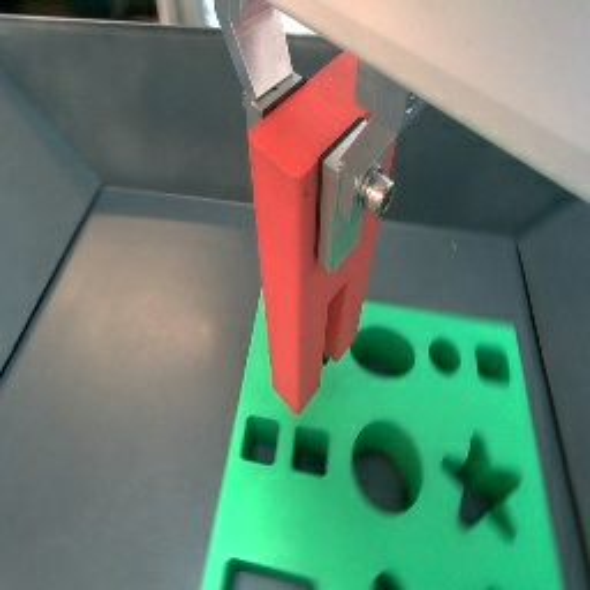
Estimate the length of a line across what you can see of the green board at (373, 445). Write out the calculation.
True size ≈ 22.9 cm
Endpoints: (231, 445), (535, 445)
Size in pixels = 535 - 231 = 304 px
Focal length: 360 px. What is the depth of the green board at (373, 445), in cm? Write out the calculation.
Distance from the camera = focal length * true size / size in pixels = 360 * 22.9 / 304 = 27.1 cm
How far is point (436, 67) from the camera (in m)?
0.069
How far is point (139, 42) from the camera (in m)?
0.373
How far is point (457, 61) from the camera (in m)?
0.066
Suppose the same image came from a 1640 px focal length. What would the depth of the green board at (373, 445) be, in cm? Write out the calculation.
Distance from the camera = focal length * true size / size in pixels = 1640 * 22.9 / 304 = 123.5 cm
